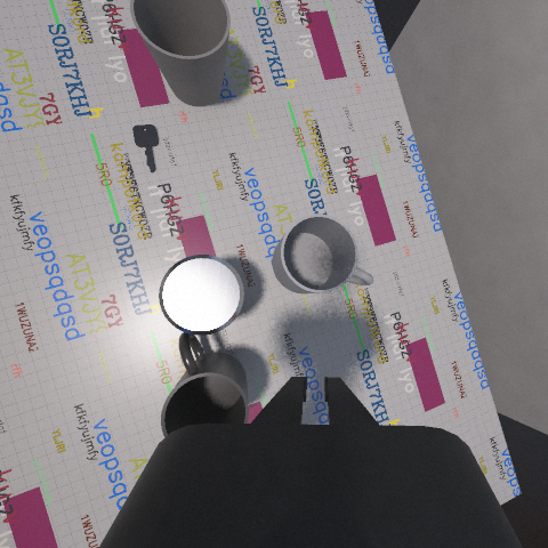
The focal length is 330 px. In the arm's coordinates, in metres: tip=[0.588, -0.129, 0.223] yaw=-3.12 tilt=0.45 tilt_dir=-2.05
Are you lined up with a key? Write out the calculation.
Key: at (146, 142)
Where the gripper would land: (273, 332)
Error right in the picture ≈ -0.156 m
Error up in the picture ≈ 0.228 m
Picture right, in the arm's axes = (cos(yaw), sin(yaw)) = (cos(-3.12), sin(-3.12)) = (-1.000, -0.022)
Picture up, in the arm's axes = (-sin(yaw), cos(yaw)) = (0.022, -1.000)
Move = error right · picture right + error up · picture up = -0.156 · (-1.000, -0.022) + 0.228 · (0.022, -1.000) = (0.161, -0.225) m
Target = tip + move = (0.588, -0.129) + (0.161, -0.225) = (0.749, -0.354) m
Distance to move = √(0.161² + (-0.225)²) = 0.277 m
Lined up (within 0.02 m)? 0.277 ≥ 0.02, so no
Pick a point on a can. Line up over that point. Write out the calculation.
Can: at (201, 295)
Where the gripper would land: (273, 332)
Error right in the picture ≈ -0.076 m
Error up in the picture ≈ 0.047 m
Picture right, in the arm's axes = (cos(yaw), sin(yaw)) = (cos(-3.12), sin(-3.12)) = (-1.000, -0.022)
Picture up, in the arm's axes = (-sin(yaw), cos(yaw)) = (0.022, -1.000)
Move = error right · picture right + error up · picture up = -0.076 · (-1.000, -0.022) + 0.047 · (0.022, -1.000) = (0.077, -0.045) m
Target = tip + move = (0.588, -0.129) + (0.077, -0.045) = (0.665, -0.174) m
Distance to move = √(0.077² + (-0.045)²) = 0.089 m
Lined up to begin with (within 0.02 m)? 0.089 ≥ 0.02, so no
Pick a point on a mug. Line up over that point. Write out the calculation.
Mug: at (206, 392)
Where the gripper would land: (273, 332)
Error right in the picture ≈ -0.077 m
Error up in the picture ≈ -0.068 m
Picture right, in the arm's axes = (cos(yaw), sin(yaw)) = (cos(-3.12), sin(-3.12)) = (-1.000, -0.022)
Picture up, in the arm's axes = (-sin(yaw), cos(yaw)) = (0.022, -1.000)
Move = error right · picture right + error up · picture up = -0.077 · (-1.000, -0.022) + (-0.068) · (0.022, -1.000) = (0.076, 0.070) m
Target = tip + move = (0.588, -0.129) + (0.076, 0.070) = (0.664, -0.059) m
Distance to move = √(0.076² + 0.070²) = 0.103 m
Lined up to begin with (within 0.02 m)? 0.103 ≥ 0.02, so no
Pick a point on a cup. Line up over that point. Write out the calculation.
Cup: at (186, 38)
Where the gripper would land: (273, 332)
Error right in the picture ≈ -0.112 m
Error up in the picture ≈ 0.345 m
Picture right, in the arm's axes = (cos(yaw), sin(yaw)) = (cos(-3.12), sin(-3.12)) = (-1.000, -0.022)
Picture up, in the arm's axes = (-sin(yaw), cos(yaw)) = (0.022, -1.000)
Move = error right · picture right + error up · picture up = -0.112 · (-1.000, -0.022) + 0.345 · (0.022, -1.000) = (0.120, -0.343) m
Target = tip + move = (0.588, -0.129) + (0.120, -0.343) = (0.708, -0.472) m
Distance to move = √(0.120² + (-0.343)²) = 0.363 m
Lined up to begin with (within 0.02 m)? 0.363 ≥ 0.02, so no
